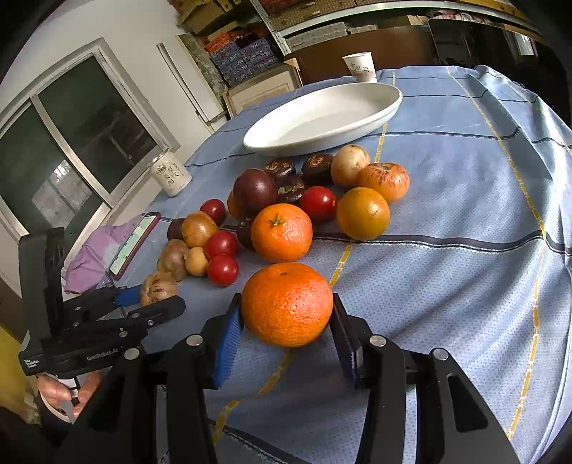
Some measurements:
In this image, the depth of the orange seen at 286,303 is roughly ten centimetres.
Of the two, point 289,425 and the plate seen at 321,121, the farther is the plate seen at 321,121.
The distance from the camera to point 185,293 is twenty centimetres.
The depth of point 248,160 is thirty-five centimetres.
Comparing point 315,197 and point 126,184, the more distant object is point 126,184.
Of the two, point 214,75 and point 311,376, the one nearest the camera is point 311,376.
Taking depth into account, the plate seen at 321,121 and the orange seen at 286,303 are thirty-two centimetres apart.
